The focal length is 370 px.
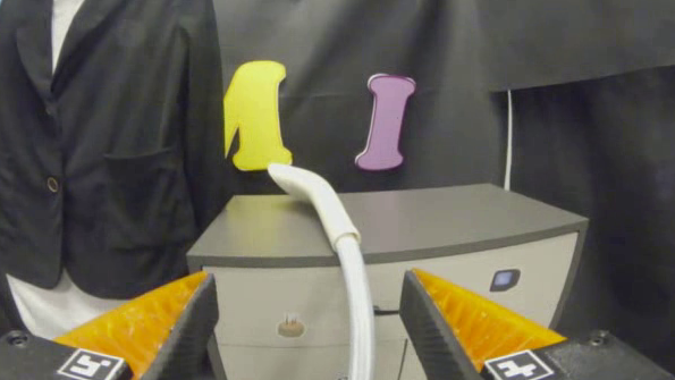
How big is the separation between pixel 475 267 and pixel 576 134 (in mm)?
587

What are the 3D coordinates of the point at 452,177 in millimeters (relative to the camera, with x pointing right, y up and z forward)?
(344, 34, 1065)

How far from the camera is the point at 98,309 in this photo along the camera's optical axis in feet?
1.49

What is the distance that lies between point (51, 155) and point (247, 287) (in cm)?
35.0

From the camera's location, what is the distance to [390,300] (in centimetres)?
43.7

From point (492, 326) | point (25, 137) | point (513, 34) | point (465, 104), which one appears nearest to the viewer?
point (492, 326)

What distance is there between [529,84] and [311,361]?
84.5 centimetres

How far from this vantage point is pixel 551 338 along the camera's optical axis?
8.6cm

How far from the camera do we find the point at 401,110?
3.341 feet

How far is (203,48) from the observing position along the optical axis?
1.525ft

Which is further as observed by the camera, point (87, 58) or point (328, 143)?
point (328, 143)

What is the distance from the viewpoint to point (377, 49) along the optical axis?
960 mm

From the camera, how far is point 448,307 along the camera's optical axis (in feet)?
0.39

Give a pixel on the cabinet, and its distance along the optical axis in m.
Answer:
(374, 230), 0.500 m

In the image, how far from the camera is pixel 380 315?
442 millimetres

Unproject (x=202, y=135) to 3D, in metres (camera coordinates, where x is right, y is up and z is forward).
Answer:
(-0.194, 0.085, 0.496)

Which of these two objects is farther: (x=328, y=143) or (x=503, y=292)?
(x=328, y=143)

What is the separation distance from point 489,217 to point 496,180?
2.042ft
